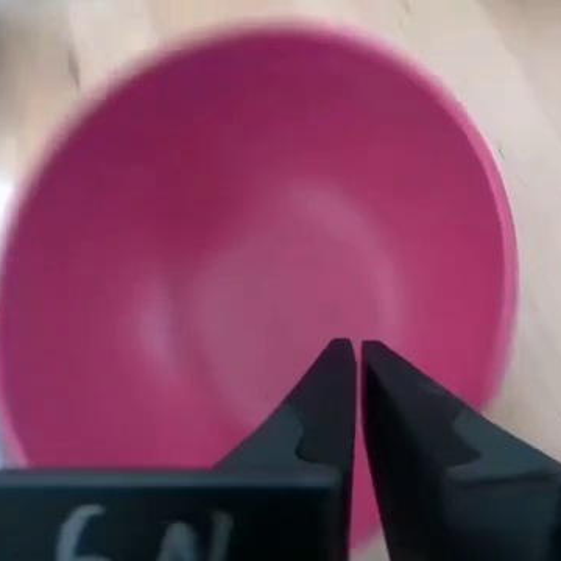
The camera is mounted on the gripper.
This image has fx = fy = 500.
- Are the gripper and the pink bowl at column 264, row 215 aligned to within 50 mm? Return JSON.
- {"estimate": true}
